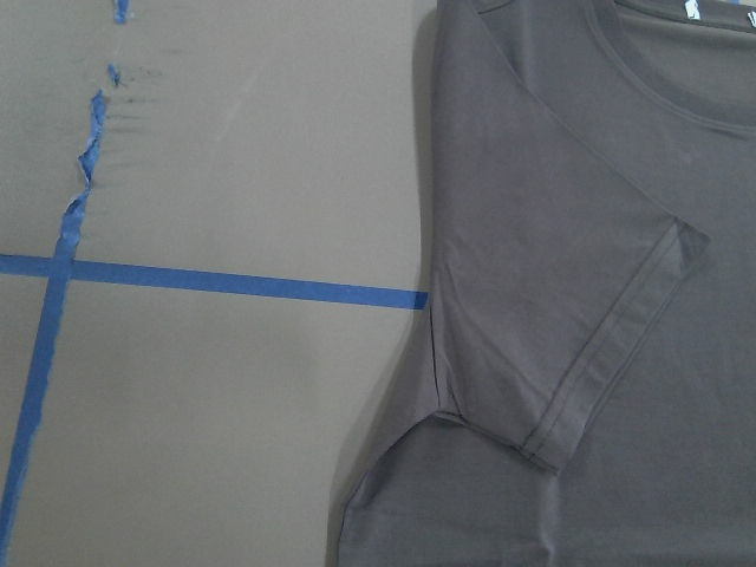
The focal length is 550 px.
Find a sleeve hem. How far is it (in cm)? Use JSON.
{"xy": [549, 445], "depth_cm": 28.8}
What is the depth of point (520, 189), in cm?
32.2
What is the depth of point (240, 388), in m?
0.27
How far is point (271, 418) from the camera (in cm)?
27.1
